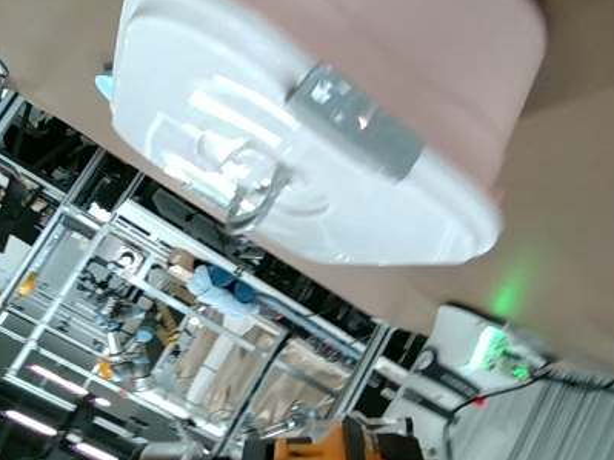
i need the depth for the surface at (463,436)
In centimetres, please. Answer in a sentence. Measured from the camera, the surface at (463,436) is 113.0 cm away.
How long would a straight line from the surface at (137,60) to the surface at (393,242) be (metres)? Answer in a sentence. The vector from the surface at (137,60) to the surface at (393,242) has a length of 0.193 m.
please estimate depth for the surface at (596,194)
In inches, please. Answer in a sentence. The camera sees the surface at (596,194) at a depth of 20.4 in.
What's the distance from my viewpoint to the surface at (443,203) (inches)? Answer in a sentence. The camera is separated from the surface at (443,203) by 11.9 in.
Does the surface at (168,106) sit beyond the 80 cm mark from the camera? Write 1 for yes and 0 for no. 0
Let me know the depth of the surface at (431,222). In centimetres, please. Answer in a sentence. The camera is separated from the surface at (431,222) by 32.5 cm.
